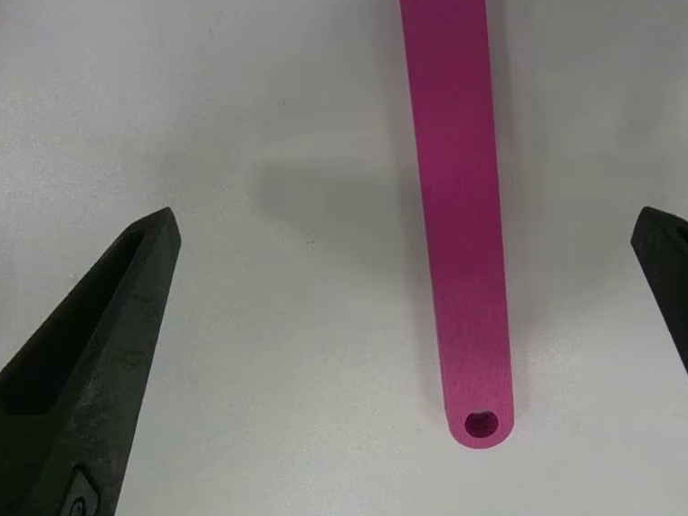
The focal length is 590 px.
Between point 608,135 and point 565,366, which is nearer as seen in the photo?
point 608,135

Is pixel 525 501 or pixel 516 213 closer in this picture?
pixel 516 213

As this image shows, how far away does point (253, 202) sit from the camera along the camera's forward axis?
0.146m

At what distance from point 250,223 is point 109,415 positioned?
0.068 m

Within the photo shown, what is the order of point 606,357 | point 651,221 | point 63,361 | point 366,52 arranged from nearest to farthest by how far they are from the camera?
point 63,361 → point 651,221 → point 366,52 → point 606,357

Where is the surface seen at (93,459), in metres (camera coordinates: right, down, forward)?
(-0.035, 0.028, 0.082)

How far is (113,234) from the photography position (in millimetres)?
150

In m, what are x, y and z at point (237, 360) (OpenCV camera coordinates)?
(-0.029, 0.028, 0.161)

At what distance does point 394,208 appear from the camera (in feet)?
0.473

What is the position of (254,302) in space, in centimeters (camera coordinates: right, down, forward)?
(-2.3, 1.2, 15.5)

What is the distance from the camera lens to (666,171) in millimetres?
137

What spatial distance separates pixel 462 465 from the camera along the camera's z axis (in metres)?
0.170

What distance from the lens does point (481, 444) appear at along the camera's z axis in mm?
159

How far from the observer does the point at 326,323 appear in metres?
0.156

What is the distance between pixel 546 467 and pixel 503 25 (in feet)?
0.402

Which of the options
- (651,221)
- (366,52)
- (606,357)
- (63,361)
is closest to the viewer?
(63,361)

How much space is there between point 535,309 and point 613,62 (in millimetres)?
63

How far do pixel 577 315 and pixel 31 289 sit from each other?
144mm

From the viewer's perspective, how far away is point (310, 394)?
16.4 centimetres

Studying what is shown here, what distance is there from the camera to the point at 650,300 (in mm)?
149

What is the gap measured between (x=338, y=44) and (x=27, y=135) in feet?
0.256

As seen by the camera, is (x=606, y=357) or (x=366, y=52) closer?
(x=366, y=52)
